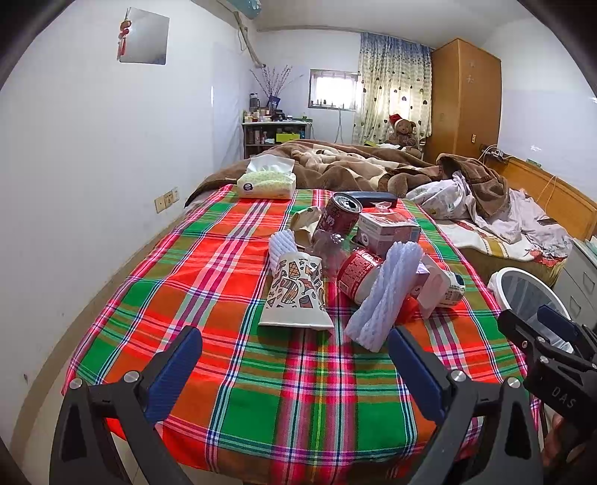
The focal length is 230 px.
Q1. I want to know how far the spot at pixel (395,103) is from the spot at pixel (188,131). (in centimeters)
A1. Around 224.4 cm.

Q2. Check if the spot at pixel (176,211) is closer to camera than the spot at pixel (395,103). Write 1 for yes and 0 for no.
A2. 1

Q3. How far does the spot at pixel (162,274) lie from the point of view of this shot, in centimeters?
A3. Around 28.9 cm.

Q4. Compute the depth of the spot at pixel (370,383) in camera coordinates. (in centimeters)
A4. Around 17.7 cm.

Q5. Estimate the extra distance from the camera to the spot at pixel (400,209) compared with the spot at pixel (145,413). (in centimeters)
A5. Around 47.4 cm.

